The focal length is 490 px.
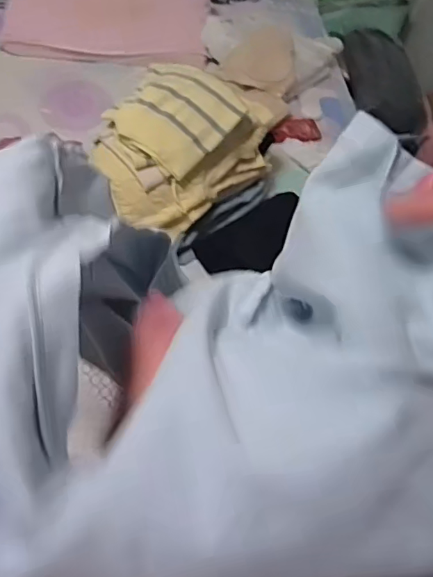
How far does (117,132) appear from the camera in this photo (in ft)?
2.92

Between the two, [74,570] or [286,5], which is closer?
[74,570]

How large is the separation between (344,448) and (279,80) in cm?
129.9

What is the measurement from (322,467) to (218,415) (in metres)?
0.04

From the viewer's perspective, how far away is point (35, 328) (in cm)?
20.3

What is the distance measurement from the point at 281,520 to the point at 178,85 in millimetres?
855

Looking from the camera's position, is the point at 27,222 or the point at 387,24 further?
the point at 387,24

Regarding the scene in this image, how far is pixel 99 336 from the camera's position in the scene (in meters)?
0.35

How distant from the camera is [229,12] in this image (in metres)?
1.59

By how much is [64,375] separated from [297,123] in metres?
1.19

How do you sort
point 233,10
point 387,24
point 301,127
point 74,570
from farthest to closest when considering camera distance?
point 387,24
point 233,10
point 301,127
point 74,570

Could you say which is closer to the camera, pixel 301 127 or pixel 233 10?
pixel 301 127

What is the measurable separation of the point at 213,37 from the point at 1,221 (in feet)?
4.17

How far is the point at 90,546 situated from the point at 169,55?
55.94 inches

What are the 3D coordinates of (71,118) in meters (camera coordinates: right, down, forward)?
(-0.382, -0.447, 1.201)

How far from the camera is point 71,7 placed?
1.28m

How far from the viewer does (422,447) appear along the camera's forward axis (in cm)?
18.7

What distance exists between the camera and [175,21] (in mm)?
1329

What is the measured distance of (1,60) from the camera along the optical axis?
1207 millimetres

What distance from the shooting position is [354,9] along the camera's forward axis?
180.5cm

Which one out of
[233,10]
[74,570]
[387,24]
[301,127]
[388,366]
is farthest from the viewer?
[387,24]

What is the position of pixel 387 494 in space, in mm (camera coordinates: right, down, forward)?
(55, 66, 183)

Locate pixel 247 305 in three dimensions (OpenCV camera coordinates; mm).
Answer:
(16, 8, 273)
